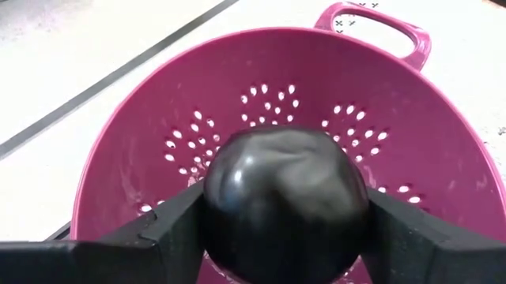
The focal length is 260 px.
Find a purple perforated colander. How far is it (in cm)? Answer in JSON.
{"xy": [281, 76], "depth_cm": 14.2}
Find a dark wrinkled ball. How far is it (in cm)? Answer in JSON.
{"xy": [287, 202], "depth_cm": 7.2}
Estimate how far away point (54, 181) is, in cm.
32.5
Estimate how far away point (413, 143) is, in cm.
11.9
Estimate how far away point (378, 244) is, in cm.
8.0
